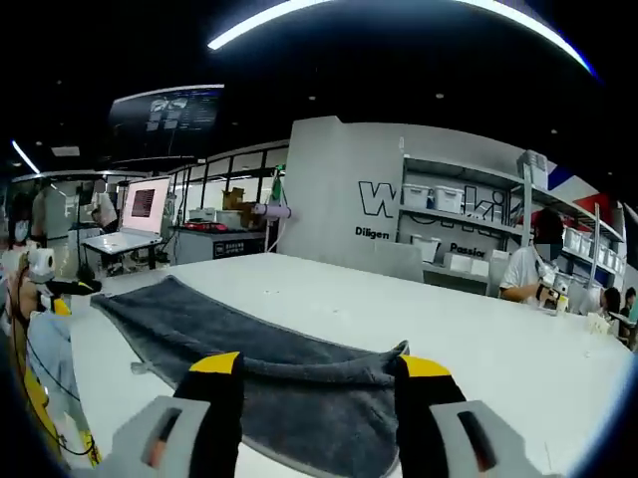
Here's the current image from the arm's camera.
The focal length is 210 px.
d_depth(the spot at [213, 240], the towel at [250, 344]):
1.78m.
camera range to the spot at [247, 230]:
2.62m.
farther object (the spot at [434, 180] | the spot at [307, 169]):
The spot at [307, 169].
